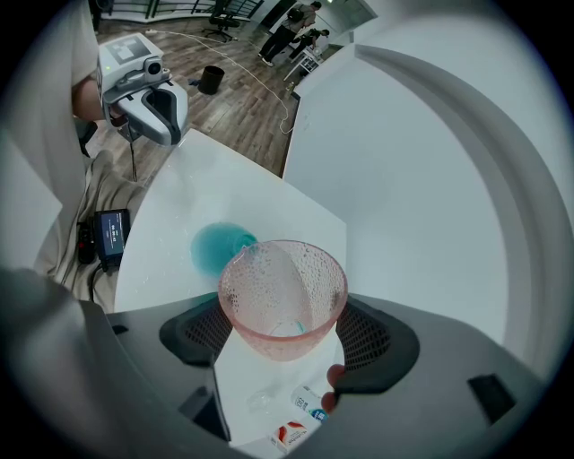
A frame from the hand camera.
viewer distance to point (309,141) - 119 cm
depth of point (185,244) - 20 cm
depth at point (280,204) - 35 cm
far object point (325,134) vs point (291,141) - Point (291,141)
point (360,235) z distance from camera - 55 cm
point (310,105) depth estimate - 158 cm
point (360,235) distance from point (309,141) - 108 cm
